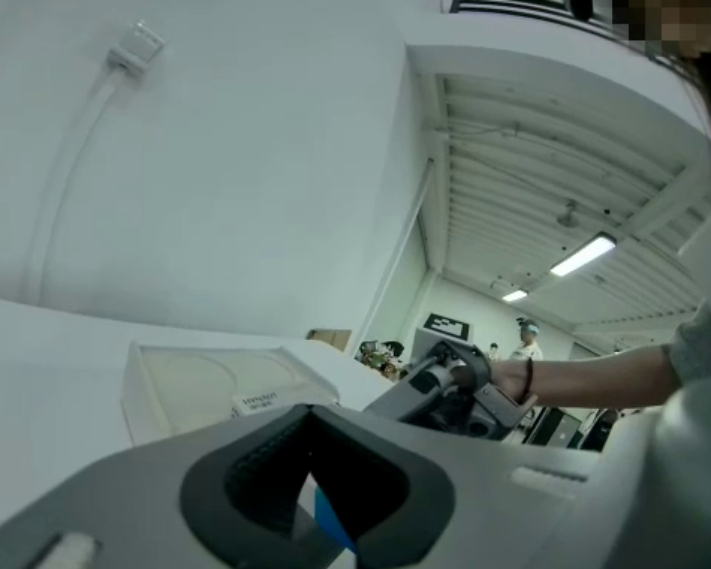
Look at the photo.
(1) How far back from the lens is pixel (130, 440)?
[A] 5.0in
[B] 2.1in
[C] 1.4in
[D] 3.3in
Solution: A
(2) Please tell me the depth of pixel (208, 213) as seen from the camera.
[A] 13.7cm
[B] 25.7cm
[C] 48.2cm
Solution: C
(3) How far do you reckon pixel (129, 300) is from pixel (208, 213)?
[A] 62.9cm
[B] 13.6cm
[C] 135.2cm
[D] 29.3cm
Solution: D
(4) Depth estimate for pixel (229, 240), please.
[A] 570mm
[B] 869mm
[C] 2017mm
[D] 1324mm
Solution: A
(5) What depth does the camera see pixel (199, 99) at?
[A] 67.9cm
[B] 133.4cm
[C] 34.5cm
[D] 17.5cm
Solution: C
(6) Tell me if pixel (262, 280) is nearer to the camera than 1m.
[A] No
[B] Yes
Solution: B
